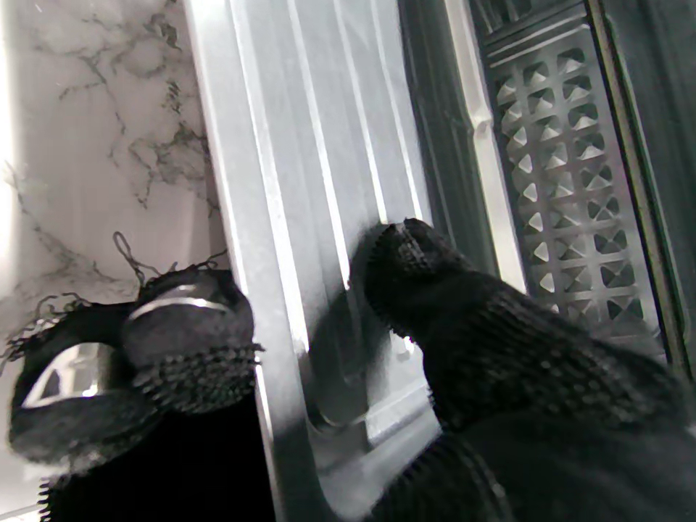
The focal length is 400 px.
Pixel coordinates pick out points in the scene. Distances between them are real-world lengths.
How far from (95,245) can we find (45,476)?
0.070 meters

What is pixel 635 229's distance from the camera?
0.818 ft

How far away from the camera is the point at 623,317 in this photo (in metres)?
0.251

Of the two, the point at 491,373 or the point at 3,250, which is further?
the point at 3,250

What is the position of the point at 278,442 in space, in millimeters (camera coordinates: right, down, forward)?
(-13, 33, 70)

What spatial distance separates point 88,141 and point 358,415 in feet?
0.415

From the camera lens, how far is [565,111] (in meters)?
0.276

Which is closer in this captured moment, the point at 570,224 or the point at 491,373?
the point at 491,373

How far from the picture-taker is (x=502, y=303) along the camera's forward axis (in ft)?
0.216

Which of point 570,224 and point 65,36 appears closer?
point 65,36

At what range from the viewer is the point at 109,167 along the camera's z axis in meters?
0.135

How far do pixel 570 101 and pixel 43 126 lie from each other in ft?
0.968

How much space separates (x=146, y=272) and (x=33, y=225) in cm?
3.9

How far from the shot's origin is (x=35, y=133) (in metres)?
0.117

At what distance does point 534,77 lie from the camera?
288 mm

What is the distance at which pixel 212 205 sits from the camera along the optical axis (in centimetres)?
17.3

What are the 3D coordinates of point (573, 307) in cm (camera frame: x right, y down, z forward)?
(14.4, 3.0, 26.9)

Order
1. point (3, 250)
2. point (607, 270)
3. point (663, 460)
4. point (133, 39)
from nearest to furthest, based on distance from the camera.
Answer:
1. point (663, 460)
2. point (3, 250)
3. point (133, 39)
4. point (607, 270)

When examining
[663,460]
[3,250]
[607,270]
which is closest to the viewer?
[663,460]

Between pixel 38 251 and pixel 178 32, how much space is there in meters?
0.119

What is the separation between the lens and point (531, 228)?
0.284 m

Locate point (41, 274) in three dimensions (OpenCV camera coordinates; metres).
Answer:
(-0.093, 0.004, 0.111)
